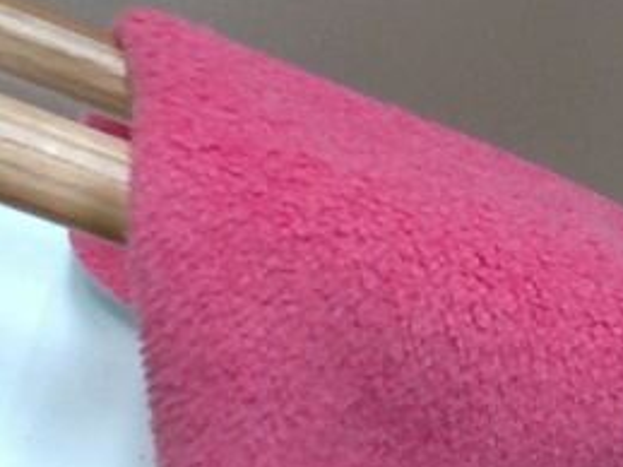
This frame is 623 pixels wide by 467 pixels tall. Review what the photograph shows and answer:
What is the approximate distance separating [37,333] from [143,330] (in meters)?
0.133

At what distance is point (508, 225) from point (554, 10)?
268mm

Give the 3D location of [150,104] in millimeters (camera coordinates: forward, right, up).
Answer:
(131, -22, 18)

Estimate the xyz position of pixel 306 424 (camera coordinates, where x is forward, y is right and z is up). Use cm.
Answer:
(13.2, -0.1, -2.7)

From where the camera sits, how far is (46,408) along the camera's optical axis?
0.241m

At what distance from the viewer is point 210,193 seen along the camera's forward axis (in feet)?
0.405

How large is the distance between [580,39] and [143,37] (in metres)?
0.275

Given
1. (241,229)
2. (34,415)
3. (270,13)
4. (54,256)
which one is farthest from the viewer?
(270,13)

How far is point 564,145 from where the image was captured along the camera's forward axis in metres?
0.344

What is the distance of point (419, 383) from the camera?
0.428 feet

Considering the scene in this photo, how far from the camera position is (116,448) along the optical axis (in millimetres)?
240

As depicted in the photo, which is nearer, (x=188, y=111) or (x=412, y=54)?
(x=188, y=111)

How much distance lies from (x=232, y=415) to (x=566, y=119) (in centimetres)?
25.6

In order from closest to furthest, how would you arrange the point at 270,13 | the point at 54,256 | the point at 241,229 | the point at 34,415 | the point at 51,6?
1. the point at 241,229
2. the point at 34,415
3. the point at 54,256
4. the point at 51,6
5. the point at 270,13

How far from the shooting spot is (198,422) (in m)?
0.128

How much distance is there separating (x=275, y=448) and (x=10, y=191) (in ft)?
0.168

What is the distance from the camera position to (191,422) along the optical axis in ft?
0.421

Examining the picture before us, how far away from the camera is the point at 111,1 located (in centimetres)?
31.2

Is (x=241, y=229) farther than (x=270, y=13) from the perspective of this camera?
No

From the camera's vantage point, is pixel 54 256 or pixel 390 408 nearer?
pixel 390 408

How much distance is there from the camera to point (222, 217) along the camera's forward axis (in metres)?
0.123

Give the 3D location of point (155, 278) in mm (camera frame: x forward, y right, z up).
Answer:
(123, -20, -6)
